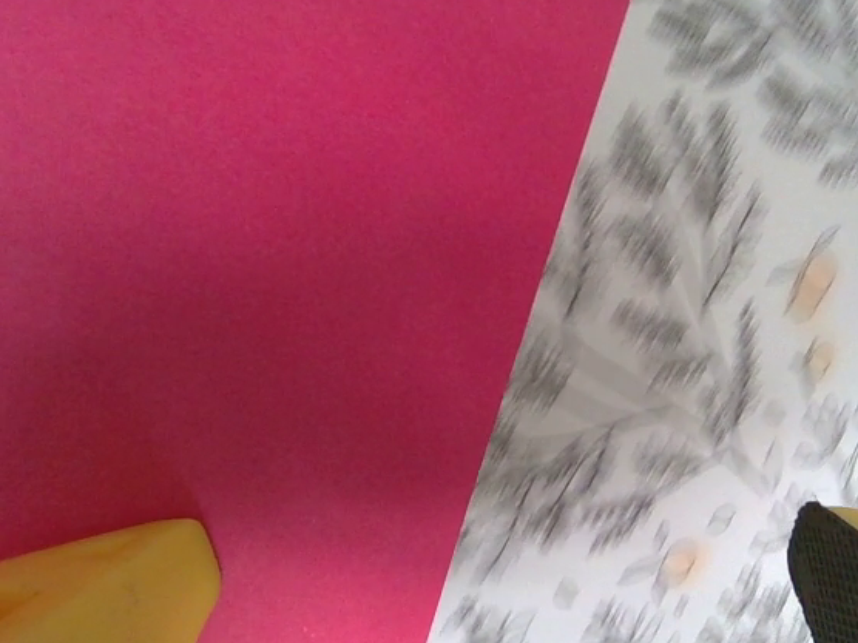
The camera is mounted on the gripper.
Could you tell me how far to the left or right the red sheet at <286, 159> is from the fingers? In cm, please. Round it. Write numbers in words.
left: three centimetres
My camera shows the red sheet at <286, 159>; should I move up or down in this frame to point straight at it?
up
